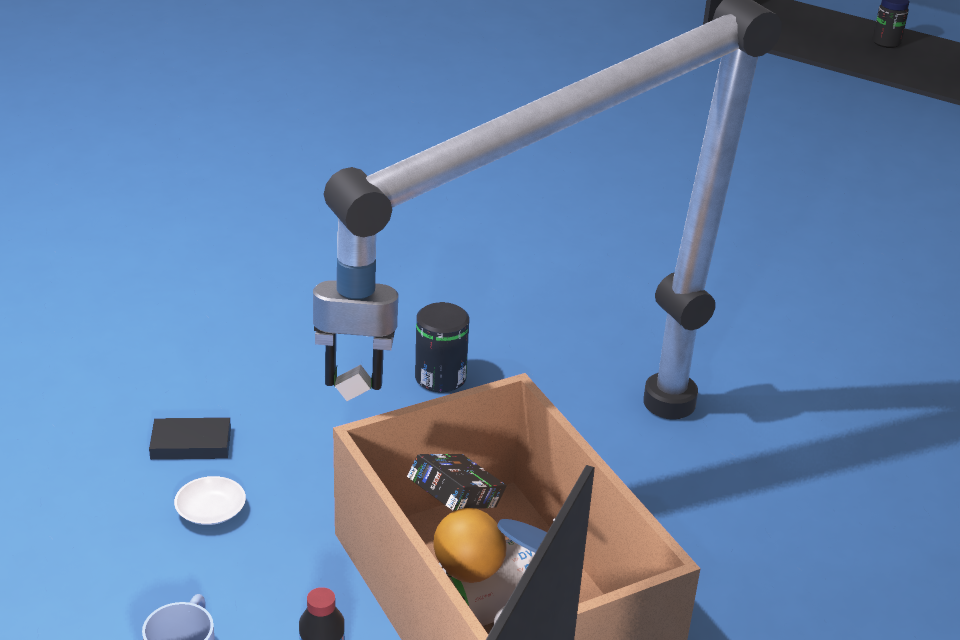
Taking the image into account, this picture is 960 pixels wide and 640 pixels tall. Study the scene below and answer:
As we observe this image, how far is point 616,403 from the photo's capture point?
2.019m

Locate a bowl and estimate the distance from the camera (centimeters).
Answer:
(209, 500), 180.9 centimeters

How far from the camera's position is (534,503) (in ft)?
5.979

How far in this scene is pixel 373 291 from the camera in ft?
5.380

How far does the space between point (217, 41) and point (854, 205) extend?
4.413 feet

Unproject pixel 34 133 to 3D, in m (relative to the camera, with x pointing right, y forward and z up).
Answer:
(-0.814, 2.602, 0.341)

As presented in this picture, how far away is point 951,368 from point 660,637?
0.817m

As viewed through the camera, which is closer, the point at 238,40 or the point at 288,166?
the point at 288,166

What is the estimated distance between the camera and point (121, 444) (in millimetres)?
1897

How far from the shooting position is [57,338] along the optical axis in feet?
6.844

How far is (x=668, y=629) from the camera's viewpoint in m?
1.545

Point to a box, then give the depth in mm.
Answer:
(456, 481), 1580 mm

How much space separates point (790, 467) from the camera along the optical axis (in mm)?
1920

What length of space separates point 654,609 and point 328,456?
1.835ft

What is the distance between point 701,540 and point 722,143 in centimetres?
49.8

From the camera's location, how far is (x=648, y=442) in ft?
6.399

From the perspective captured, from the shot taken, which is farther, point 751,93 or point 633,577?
point 751,93

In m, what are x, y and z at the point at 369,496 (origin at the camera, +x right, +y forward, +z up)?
(-0.125, 1.617, -0.200)
